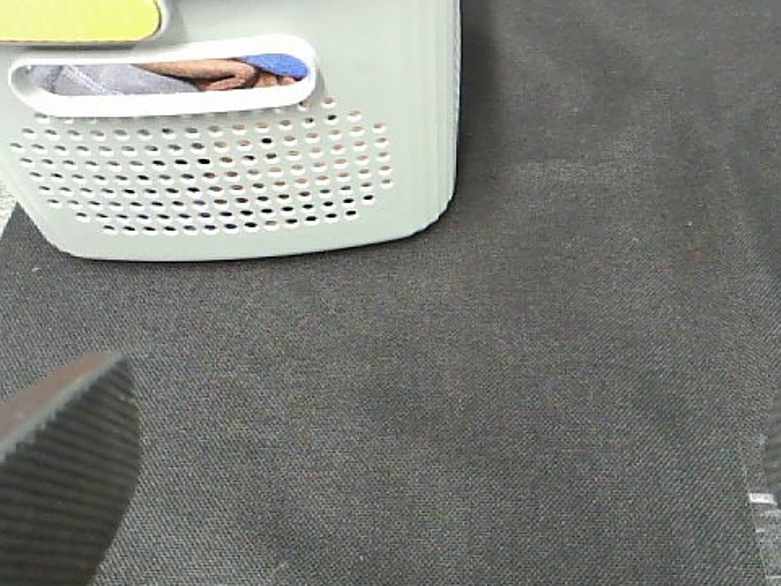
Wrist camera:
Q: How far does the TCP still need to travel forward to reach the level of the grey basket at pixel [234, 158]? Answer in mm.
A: 250mm
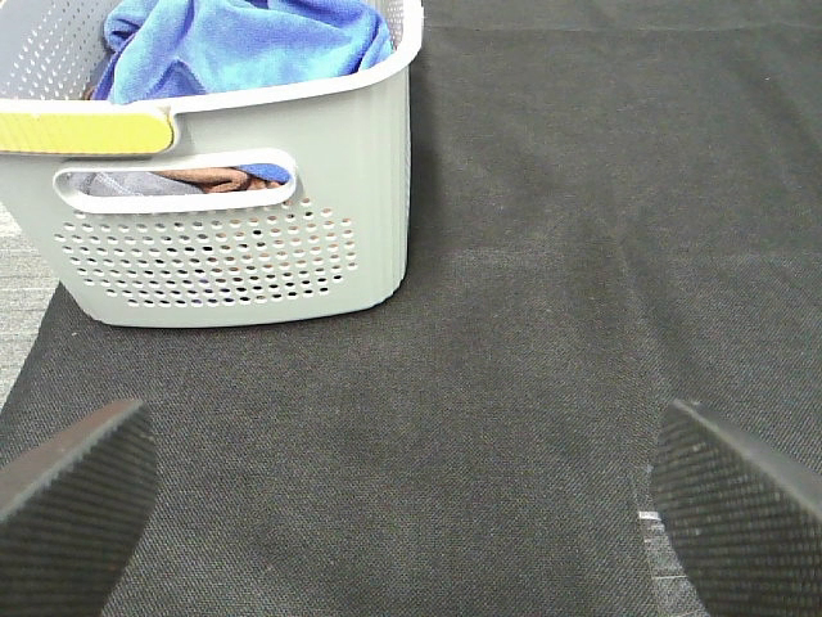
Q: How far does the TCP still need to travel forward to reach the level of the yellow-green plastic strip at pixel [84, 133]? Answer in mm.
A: 195mm
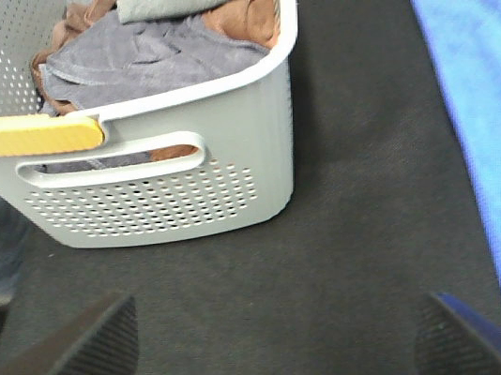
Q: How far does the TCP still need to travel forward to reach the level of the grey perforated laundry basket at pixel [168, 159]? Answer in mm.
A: 203mm
